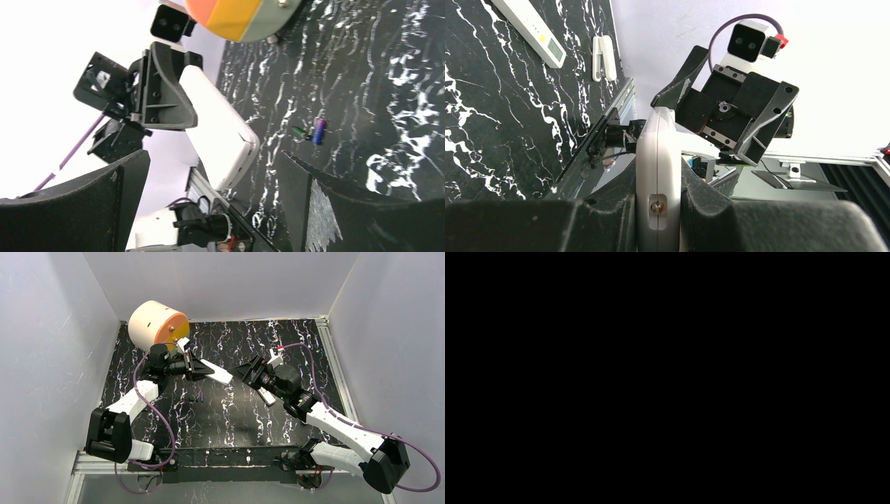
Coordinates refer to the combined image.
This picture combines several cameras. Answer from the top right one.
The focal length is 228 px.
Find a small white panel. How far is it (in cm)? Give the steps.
Location: (602, 57)
Endpoints: (601, 36), (604, 77)
Size in pixels = √((604 − 601)² + (77 − 36)²) = 41 px
Real size ≈ 9.3 cm
Distance = focal length × real size ÷ size in pixels = 228 × 9.3 ÷ 41 = 51.7 cm
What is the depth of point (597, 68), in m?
0.541
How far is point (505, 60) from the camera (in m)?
0.298
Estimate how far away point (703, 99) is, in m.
0.291
